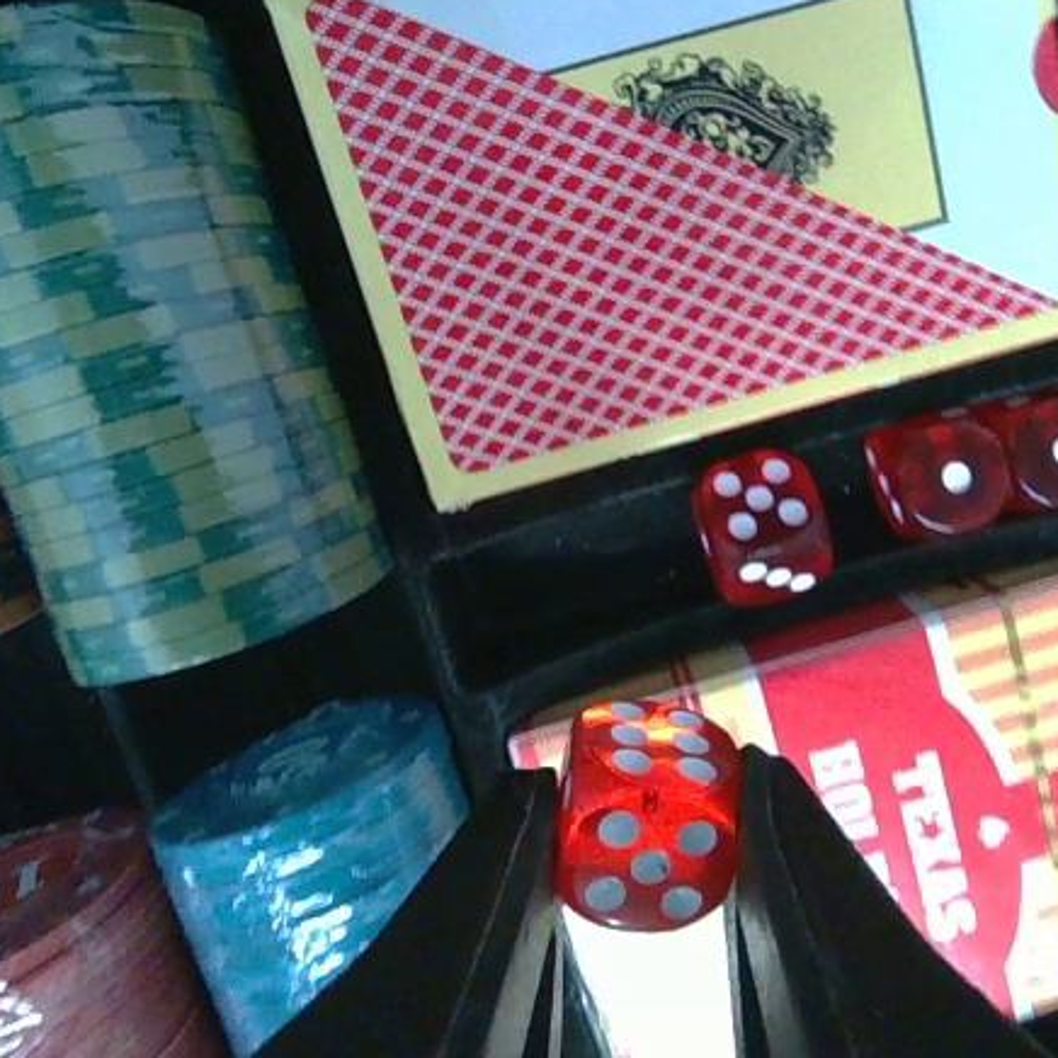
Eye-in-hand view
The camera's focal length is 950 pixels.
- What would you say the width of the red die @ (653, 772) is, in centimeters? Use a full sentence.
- The span of the red die @ (653, 772) from edge to edge is 1.5 cm.
